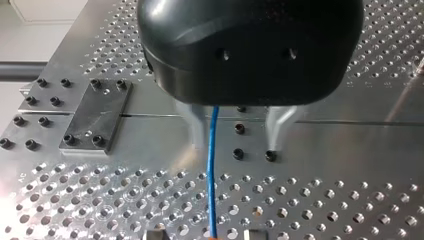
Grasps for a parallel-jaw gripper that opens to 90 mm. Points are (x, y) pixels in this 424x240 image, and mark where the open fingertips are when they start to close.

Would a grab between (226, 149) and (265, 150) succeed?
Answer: No

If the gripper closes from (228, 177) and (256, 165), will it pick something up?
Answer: No

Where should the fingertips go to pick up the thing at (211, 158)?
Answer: [[196, 173], [227, 173]]

